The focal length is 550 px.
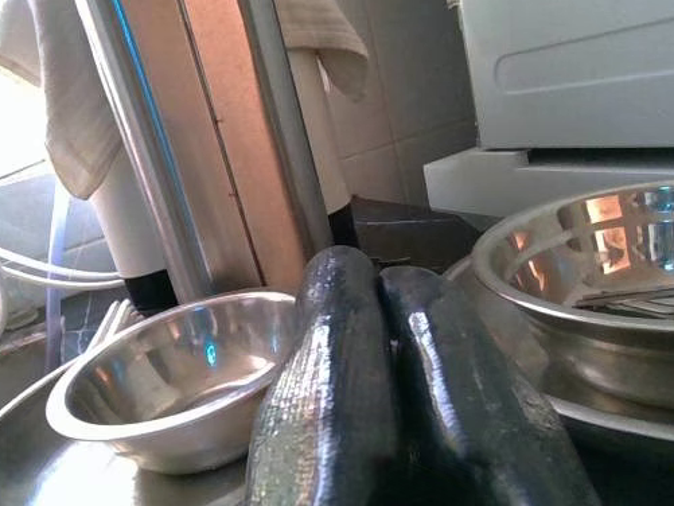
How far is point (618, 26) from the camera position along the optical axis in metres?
0.378

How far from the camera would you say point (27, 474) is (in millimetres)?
221

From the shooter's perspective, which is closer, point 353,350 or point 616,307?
point 353,350

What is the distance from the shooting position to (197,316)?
11.31 inches

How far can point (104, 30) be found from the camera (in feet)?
0.940

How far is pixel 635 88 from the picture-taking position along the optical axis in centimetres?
38.2

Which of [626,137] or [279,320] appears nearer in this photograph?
[279,320]

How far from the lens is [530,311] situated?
19.5 cm

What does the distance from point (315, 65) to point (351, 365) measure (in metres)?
0.434

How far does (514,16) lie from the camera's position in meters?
0.448

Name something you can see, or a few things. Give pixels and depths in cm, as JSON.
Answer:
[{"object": "steel bowl", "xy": [174, 376], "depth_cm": 26.5}]

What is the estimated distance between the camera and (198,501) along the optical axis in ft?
0.655

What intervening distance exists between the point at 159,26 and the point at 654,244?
0.267 metres

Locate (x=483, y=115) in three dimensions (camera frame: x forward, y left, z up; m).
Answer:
(0.518, -0.137, 0.130)

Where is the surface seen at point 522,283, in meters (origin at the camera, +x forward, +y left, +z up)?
(0.235, -0.079, -0.013)

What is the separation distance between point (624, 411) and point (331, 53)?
0.376 m

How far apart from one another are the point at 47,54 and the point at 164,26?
0.438ft

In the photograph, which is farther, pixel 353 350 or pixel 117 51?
pixel 117 51
